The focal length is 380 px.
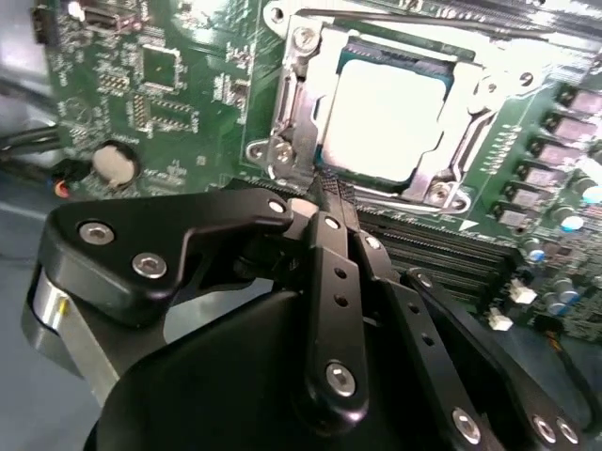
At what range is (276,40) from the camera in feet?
0.461

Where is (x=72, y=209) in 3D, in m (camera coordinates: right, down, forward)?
(-0.046, -0.003, 0.075)

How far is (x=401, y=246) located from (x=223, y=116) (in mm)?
103

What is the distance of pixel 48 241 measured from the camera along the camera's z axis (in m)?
0.068

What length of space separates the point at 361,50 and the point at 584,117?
86 mm

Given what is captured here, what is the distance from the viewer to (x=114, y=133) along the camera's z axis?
174 millimetres

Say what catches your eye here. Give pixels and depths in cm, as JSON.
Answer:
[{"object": "green motherboard", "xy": [161, 85], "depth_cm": 15.7}, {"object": "cpu", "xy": [387, 118], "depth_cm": 14.3}]

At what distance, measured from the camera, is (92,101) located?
16.6 cm

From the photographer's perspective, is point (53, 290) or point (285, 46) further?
point (285, 46)

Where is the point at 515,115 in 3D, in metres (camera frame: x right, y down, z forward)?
(0.084, -0.042, 0.143)

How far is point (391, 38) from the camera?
0.132 meters

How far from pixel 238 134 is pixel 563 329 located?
19.9cm

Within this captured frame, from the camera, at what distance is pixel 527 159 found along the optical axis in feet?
0.499

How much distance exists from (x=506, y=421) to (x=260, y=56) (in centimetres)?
13.9

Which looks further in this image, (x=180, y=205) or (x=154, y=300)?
(x=180, y=205)

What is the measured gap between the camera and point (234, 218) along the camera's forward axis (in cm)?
9.7

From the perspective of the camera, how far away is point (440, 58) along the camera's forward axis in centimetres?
13.2

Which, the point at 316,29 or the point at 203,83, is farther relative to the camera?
the point at 203,83
